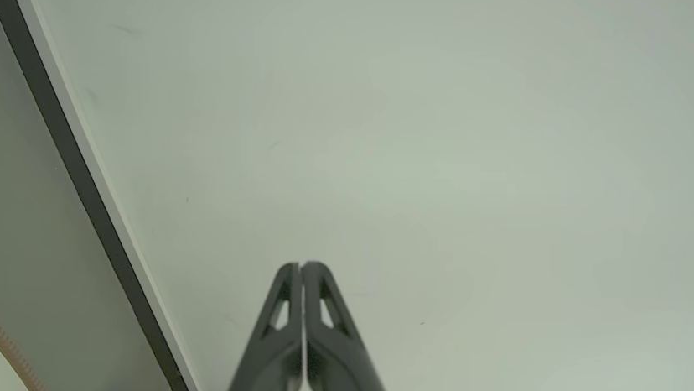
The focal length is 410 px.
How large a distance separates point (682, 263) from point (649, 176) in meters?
0.200

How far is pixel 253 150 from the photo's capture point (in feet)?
2.193

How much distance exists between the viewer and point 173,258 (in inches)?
29.40

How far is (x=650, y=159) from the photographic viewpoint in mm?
689

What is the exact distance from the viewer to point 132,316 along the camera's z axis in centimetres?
79.1

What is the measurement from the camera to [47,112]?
624 millimetres

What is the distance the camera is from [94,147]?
654mm

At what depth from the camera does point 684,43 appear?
2.040ft

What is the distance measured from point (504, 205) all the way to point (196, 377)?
0.749m

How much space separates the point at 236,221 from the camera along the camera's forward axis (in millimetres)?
719

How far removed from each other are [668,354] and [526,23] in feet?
2.396

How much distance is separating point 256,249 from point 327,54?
356 millimetres

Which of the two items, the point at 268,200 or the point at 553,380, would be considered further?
the point at 553,380

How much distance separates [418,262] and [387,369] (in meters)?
0.278

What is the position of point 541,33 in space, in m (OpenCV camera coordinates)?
(0.265, -0.219, 0.617)

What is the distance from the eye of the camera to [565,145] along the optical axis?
0.680 m

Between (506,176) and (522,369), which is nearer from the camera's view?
(506,176)

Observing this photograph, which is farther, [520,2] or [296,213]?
[296,213]

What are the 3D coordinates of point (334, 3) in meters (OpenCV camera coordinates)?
(-0.020, -0.262, 0.592)

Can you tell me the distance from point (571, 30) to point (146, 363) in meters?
0.961

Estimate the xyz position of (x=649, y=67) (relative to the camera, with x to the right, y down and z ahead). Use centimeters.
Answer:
(42.2, -17.7, 63.5)
